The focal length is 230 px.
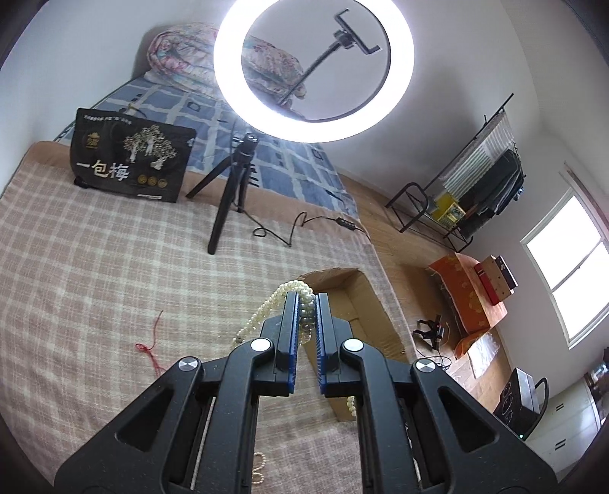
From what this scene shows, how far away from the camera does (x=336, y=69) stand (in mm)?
1235

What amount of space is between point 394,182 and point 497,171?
111.4 centimetres

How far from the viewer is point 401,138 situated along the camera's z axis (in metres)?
1.759

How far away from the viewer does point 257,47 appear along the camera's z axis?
2.322ft

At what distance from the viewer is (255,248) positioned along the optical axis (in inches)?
17.32

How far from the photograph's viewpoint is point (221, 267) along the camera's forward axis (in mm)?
371

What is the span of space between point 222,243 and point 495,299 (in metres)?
2.042

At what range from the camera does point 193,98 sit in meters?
0.744

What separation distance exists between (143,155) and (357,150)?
1.764m

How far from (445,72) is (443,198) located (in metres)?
1.202

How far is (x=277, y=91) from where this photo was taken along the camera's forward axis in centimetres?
88.8

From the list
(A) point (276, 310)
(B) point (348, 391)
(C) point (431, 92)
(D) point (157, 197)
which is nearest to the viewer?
(B) point (348, 391)

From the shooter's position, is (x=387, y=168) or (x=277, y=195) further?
(x=387, y=168)

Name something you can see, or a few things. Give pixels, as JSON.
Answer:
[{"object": "pearl necklace", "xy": [267, 308]}]

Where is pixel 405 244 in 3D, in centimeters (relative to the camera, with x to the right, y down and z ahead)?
(83.0, 3.8, 181.8)

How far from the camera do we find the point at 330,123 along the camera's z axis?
12.06 inches

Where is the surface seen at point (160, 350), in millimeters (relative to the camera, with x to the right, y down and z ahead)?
(-184, 141, 232)

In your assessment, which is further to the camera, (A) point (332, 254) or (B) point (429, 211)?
(B) point (429, 211)
